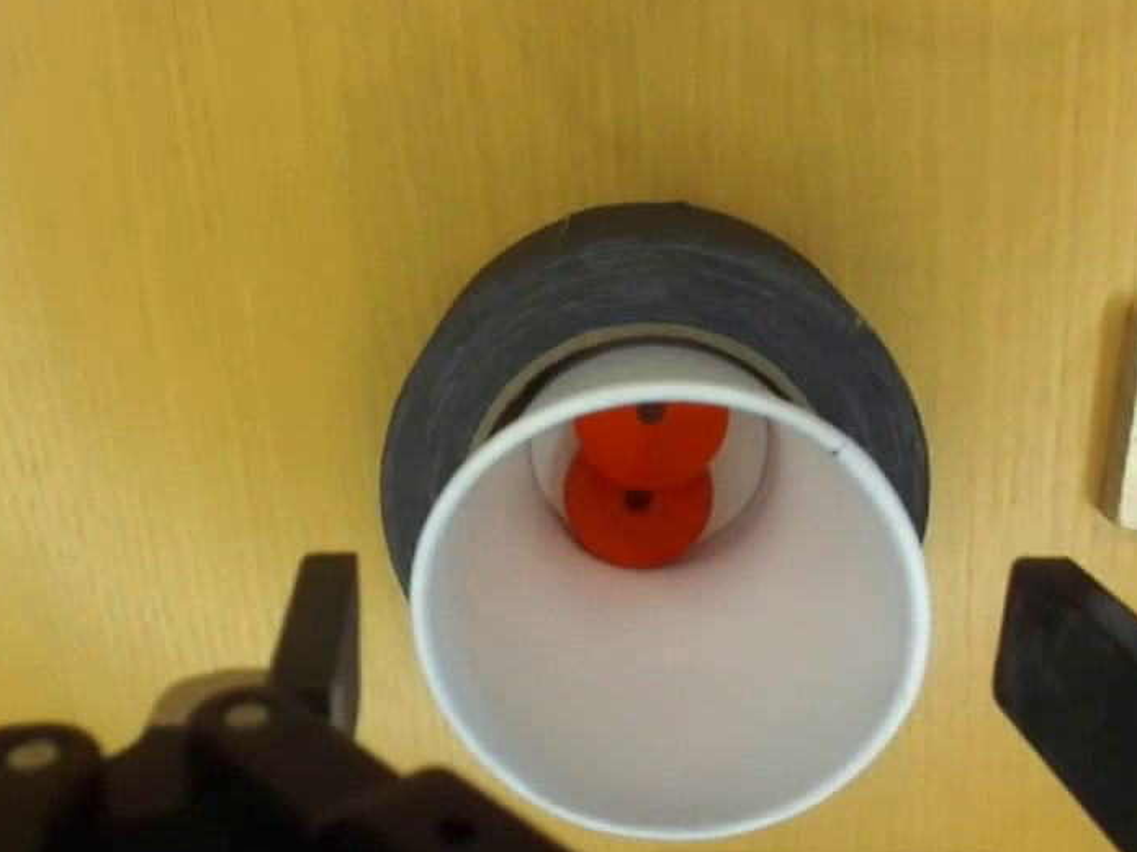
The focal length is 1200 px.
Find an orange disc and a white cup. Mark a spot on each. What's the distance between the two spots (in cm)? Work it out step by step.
Orange disc: at (638, 525), depth ~ 29.6 cm
White cup: at (674, 697), depth ~ 25.3 cm
Gap in the image plane ~ 3.3 cm
Depth gap = 29.6 - 25.3 = 4.3 cm
Distance = sqrt(gap in the image plane**2 + depth gap**2) = sqrt(3.3**2 + 4.3**2) = 5.4 cm
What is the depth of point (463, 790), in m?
0.096
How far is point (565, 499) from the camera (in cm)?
29.3
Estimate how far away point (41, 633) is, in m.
0.355
